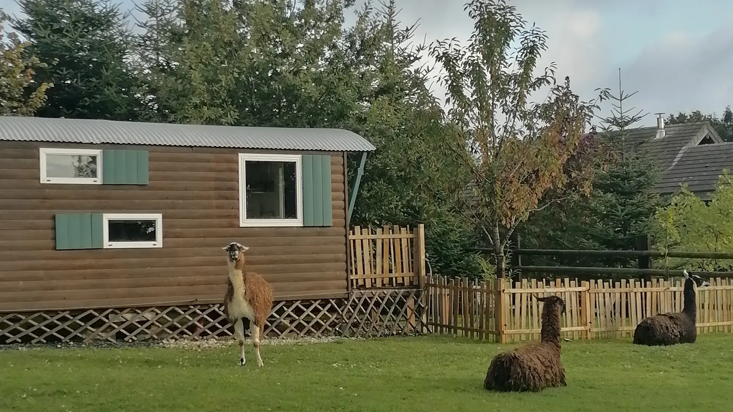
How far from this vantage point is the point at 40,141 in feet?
38.9

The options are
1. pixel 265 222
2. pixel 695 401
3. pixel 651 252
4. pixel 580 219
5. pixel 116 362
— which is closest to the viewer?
pixel 695 401

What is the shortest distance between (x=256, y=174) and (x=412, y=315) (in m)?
4.07

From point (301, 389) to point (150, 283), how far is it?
520 centimetres

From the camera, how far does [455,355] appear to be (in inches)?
447

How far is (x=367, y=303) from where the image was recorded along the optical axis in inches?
580

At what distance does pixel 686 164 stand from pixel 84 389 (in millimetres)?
23084

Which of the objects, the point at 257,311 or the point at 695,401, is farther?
the point at 257,311

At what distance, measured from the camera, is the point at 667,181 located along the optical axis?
84.6 feet

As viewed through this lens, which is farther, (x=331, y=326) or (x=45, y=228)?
(x=331, y=326)

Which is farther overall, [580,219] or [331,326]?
[580,219]

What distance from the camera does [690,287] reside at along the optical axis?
43.8 ft

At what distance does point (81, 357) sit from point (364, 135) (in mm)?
9521

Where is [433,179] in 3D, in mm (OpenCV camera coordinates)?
(1404, -553, 16109)

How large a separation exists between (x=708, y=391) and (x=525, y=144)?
6.88 meters

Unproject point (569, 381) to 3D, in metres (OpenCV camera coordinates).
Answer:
(2.39, 2.07, 9.11)

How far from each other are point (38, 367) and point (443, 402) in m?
5.23

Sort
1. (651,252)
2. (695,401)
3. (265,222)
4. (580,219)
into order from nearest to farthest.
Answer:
(695,401) → (265,222) → (651,252) → (580,219)

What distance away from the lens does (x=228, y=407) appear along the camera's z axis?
24.4 feet

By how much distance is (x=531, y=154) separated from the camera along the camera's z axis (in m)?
14.5

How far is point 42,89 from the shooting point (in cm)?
1900

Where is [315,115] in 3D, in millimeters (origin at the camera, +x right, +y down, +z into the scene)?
(-1279, -2303, 19547)

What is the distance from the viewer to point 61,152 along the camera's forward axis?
474 inches
